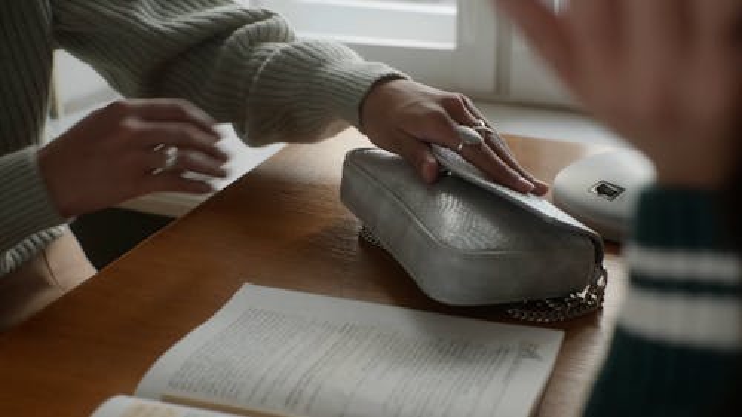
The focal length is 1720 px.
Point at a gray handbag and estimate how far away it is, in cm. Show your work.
Pixel: (477, 236)
Endpoints: (343, 180), (601, 293)
Size in pixels = √((601 - 343)² + (293 - 180)²) = 282 px
Real size ≈ 23.0 cm
Distance from the camera = focal length · real size / size in pixels = 1720 · 23.0 / 282 = 140.3 cm
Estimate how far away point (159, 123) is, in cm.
147.0
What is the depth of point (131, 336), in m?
1.375
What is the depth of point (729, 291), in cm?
99.4
